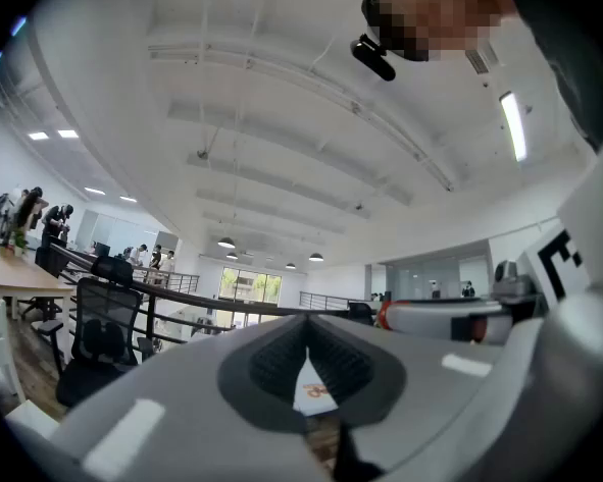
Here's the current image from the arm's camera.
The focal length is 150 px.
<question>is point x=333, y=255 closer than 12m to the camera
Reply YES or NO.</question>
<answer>YES.</answer>
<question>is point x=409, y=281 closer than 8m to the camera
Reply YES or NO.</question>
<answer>YES.</answer>
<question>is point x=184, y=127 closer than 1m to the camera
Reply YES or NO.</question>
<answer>NO.</answer>
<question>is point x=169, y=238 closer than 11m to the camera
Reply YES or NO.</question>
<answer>YES.</answer>
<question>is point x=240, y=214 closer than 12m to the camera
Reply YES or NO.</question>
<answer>YES.</answer>
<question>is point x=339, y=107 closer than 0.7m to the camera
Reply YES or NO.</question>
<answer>NO.</answer>
